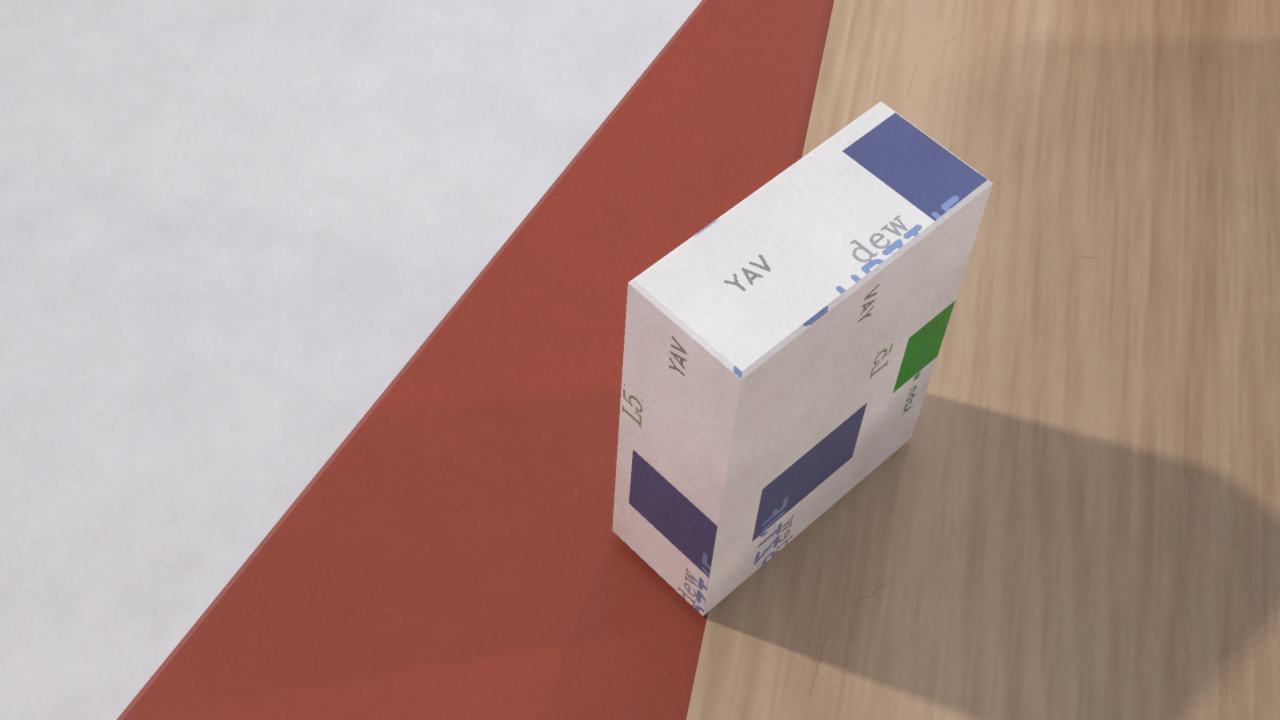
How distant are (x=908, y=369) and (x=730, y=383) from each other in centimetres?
7.0

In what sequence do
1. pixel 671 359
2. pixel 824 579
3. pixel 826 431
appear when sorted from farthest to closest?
pixel 824 579, pixel 826 431, pixel 671 359

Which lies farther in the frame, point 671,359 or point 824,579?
point 824,579

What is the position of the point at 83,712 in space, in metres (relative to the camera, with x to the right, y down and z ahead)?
(-0.357, 0.226, 1.085)

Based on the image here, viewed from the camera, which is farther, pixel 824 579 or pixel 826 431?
pixel 824 579

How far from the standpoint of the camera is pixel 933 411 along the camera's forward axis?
14.72 inches

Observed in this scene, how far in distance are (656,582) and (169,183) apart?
1.086 m

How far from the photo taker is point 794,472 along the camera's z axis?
32.5 centimetres

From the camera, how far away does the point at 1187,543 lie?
1.171 ft

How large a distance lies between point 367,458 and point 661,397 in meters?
0.090

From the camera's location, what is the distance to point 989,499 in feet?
1.185

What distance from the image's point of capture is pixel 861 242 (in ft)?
0.954

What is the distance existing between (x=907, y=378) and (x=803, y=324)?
6.5 cm

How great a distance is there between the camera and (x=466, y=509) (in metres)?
0.356

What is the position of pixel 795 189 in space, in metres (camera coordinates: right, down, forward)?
(0.027, -0.030, 0.297)

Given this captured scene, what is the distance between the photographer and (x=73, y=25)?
144.7cm

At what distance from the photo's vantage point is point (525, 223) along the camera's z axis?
1.321 ft

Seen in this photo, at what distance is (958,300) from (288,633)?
169mm

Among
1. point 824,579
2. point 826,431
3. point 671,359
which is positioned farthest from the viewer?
point 824,579

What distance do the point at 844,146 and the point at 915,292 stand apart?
30 millimetres

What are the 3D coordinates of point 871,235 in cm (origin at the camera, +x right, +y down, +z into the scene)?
(4.0, -2.2, 29.2)

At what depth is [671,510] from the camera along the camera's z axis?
1.061ft
